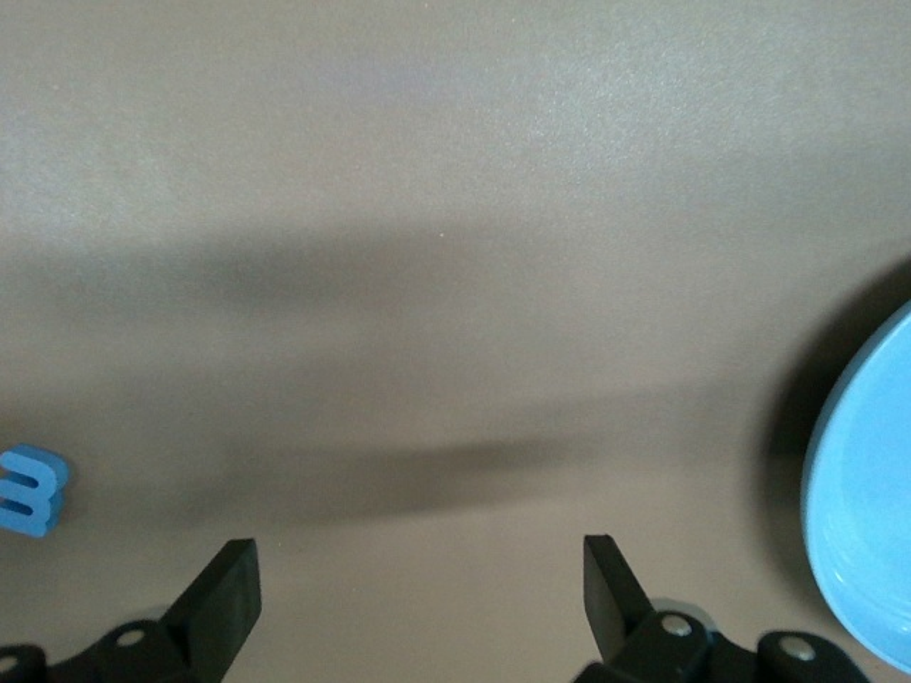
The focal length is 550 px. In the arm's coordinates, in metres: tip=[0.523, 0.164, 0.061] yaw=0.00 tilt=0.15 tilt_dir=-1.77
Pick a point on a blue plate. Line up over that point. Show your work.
Blue plate: pixel (859, 458)
Where the gripper would land: (435, 447)
Gap right in the image ≈ 0.169 m
Gap up in the image ≈ -0.003 m
Image right, in the arm's axes = (cos(yaw), sin(yaw)) = (cos(0.00), sin(0.00)) = (1.000, 0.000)
Image up, in the arm's axes = (-sin(yaw), cos(yaw)) = (0.000, 1.000)
Move = gap right × image right + gap up × image up = 0.169 × (1.000, 0.000) + (-0.003) × (0.000, 1.000) = (0.169, -0.003) m
Goal = tip + move = (0.523, 0.164) + (0.169, -0.003) = (0.692, 0.161) m
Length of the move = √(0.169² + (-0.003)²) = 0.169 m
Lined up to begin with (within 0.02 m)? 0.169 ≥ 0.02, so no
